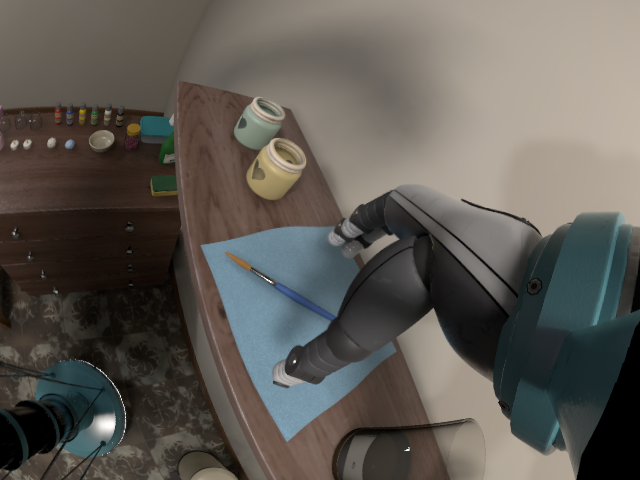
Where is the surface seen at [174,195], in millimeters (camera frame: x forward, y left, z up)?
(765, 495, 151)

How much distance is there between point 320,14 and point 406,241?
1.938 feet

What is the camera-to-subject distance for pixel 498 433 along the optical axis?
0.212 metres

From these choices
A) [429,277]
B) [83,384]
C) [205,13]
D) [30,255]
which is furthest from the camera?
[205,13]

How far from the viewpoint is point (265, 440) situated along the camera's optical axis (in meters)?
0.167

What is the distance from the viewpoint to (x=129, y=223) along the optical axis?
0.708 meters

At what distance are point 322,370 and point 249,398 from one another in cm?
12.1

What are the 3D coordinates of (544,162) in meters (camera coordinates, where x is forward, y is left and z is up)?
(0.189, -0.239, 0.083)

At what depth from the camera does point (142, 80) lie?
1437 millimetres

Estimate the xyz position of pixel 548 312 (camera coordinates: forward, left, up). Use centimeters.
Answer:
(3.3, -4.2, -1.3)

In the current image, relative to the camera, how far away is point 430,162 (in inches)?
11.48

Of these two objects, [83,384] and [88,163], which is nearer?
[88,163]

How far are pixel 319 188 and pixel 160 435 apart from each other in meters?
1.490

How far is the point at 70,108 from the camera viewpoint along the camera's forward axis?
50.8 centimetres

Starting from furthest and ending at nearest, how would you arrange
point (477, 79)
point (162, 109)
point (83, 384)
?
point (162, 109) > point (83, 384) > point (477, 79)

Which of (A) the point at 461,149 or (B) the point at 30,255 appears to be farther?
(B) the point at 30,255

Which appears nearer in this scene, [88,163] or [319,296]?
[319,296]

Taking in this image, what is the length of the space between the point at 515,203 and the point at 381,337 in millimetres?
243

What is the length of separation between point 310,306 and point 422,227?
196 millimetres

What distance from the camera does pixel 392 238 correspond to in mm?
339

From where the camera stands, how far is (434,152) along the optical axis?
11.26 inches

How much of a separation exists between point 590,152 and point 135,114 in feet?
8.716

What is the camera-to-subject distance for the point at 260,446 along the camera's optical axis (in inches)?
6.36
